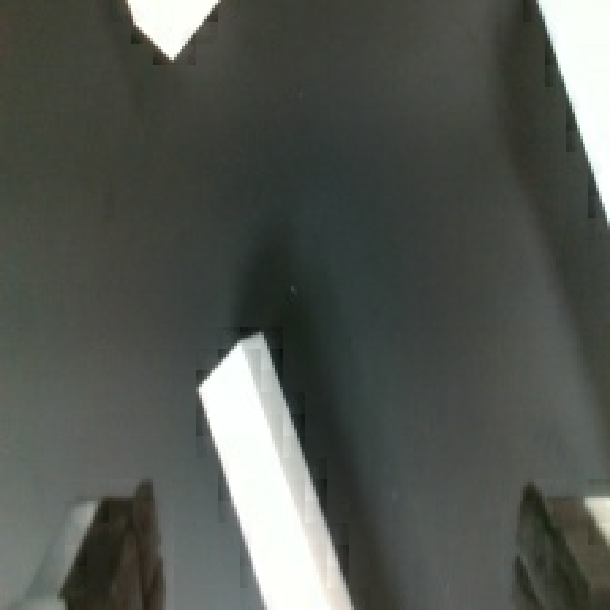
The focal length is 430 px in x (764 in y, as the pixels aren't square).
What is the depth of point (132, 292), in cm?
20.6
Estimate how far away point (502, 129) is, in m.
0.18
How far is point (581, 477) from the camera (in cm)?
17.3
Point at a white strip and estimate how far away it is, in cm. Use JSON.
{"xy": [295, 565], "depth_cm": 15.7}
